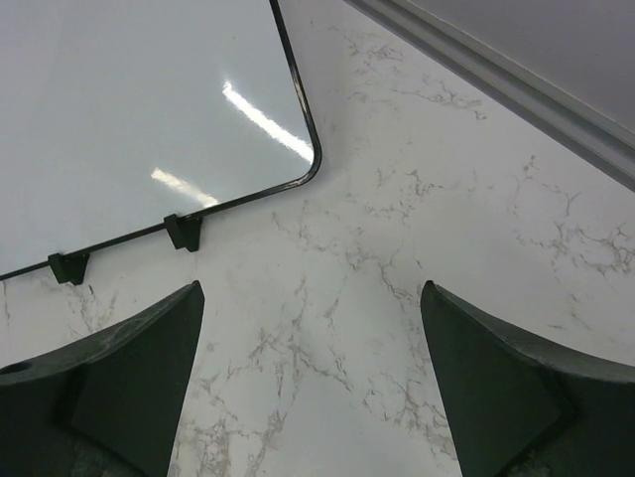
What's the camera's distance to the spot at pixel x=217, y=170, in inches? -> 13.0 inches.
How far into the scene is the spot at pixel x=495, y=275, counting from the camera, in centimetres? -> 25.9 centimetres.
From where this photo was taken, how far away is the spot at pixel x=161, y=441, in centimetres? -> 10.9 centimetres.
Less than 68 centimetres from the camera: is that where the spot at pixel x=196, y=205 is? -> Yes.
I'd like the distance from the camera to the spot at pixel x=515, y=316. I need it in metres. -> 0.245 metres.
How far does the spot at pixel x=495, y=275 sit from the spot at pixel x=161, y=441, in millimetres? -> 225 millimetres.
